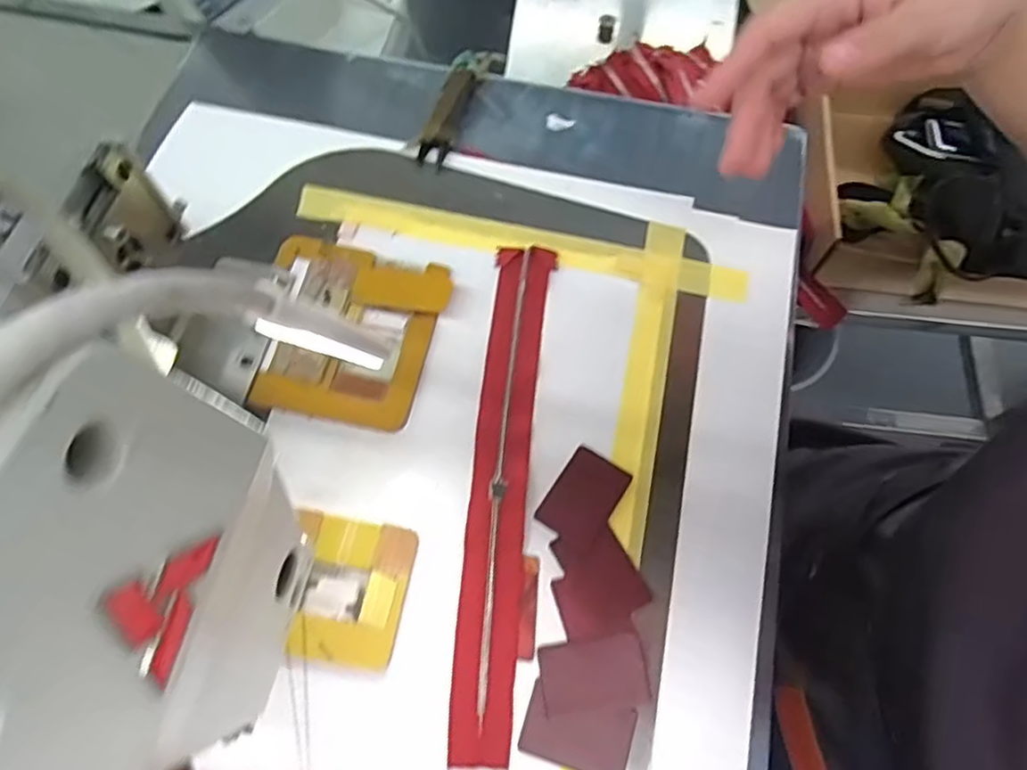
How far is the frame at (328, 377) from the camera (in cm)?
40.1
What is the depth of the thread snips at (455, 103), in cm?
48.3
